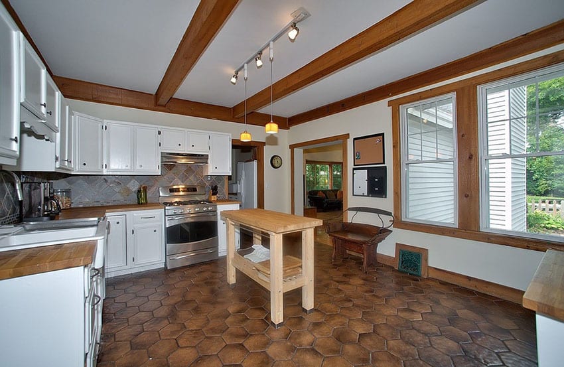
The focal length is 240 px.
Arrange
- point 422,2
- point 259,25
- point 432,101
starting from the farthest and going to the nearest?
point 432,101 > point 259,25 > point 422,2

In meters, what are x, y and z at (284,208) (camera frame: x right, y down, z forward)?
(0.06, 0.60, 5.80)

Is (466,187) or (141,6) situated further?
(466,187)

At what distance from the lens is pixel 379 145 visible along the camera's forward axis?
3.88 m

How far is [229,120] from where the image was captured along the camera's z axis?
488cm

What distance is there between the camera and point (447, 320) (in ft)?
7.41

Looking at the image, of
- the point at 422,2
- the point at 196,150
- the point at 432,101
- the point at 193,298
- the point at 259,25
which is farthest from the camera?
the point at 196,150

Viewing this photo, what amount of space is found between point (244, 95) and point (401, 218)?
322cm

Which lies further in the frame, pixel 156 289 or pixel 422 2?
pixel 156 289

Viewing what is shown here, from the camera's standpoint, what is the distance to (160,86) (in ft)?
12.0

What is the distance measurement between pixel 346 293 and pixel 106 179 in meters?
3.83

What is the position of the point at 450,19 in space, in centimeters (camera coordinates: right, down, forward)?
(150, -146, 216)

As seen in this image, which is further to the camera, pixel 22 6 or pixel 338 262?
pixel 338 262

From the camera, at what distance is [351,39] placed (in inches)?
97.1

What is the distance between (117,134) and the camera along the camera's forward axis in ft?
11.7

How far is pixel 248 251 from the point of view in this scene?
115 inches

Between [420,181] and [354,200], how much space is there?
1.10m

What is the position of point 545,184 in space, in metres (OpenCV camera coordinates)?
(2.73, 0.01, 2.50)

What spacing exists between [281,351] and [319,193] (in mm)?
8535

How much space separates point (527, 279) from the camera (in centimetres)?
252

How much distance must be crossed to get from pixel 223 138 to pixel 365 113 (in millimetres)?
2531

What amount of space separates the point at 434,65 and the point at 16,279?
4.20 meters

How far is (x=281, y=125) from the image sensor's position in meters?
5.61
